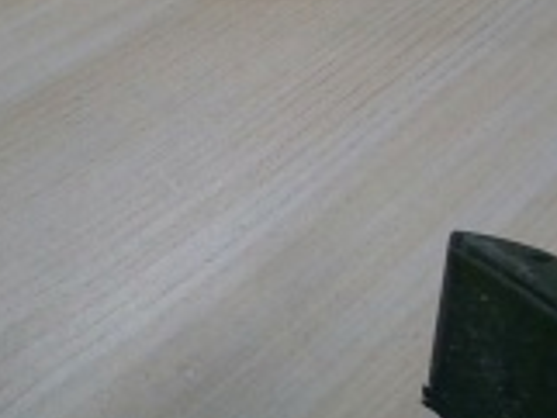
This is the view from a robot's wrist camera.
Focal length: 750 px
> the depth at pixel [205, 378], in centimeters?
13.1 centimeters
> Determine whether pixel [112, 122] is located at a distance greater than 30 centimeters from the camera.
no
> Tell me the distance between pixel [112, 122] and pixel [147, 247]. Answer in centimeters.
3.1 centimeters
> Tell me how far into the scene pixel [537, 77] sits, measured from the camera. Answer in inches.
8.0 inches
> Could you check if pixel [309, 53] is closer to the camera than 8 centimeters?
no
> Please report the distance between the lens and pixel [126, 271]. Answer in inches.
5.4 inches
